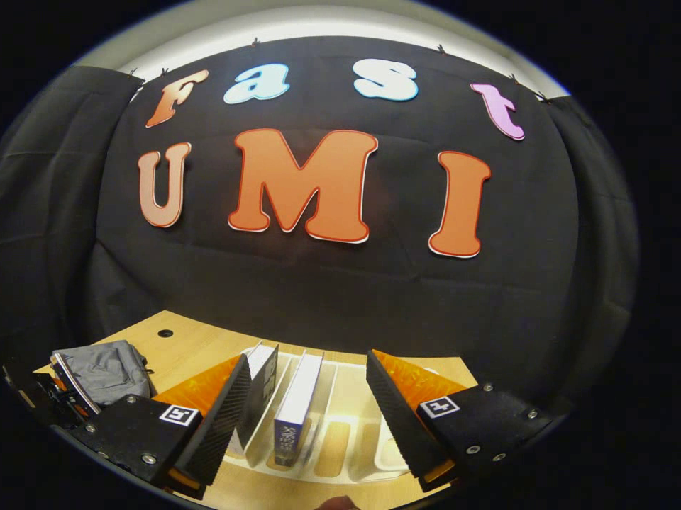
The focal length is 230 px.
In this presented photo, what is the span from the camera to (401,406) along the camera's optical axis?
78 mm

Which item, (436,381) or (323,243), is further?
(323,243)

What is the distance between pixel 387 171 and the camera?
1.616ft

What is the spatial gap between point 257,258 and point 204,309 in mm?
327

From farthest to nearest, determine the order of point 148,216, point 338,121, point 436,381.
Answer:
point 148,216 → point 338,121 → point 436,381

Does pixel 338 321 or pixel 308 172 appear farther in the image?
pixel 338 321

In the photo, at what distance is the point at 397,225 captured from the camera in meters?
0.525

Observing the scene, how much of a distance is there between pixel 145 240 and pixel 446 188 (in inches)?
38.29

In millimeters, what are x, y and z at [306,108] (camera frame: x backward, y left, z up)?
(-464, 64, 427)

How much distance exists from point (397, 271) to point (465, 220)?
0.231m

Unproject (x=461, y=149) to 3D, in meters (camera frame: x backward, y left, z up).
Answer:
(-0.461, -0.322, 0.297)

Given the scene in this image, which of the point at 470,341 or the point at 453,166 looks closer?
the point at 453,166

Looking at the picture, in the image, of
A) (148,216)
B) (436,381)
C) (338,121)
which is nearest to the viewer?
(436,381)

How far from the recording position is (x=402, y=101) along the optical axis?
442 millimetres

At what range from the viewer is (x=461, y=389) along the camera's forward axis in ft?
0.276

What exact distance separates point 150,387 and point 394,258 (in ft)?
2.294

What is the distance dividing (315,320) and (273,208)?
1.202 feet

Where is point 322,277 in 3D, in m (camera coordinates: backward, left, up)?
(-0.577, 0.045, -0.065)

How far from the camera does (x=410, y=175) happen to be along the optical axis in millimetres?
491

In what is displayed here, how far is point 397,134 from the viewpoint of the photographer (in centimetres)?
46.8

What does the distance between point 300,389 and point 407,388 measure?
16.5cm

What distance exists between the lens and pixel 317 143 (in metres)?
0.485

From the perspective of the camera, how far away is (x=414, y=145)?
1.548ft
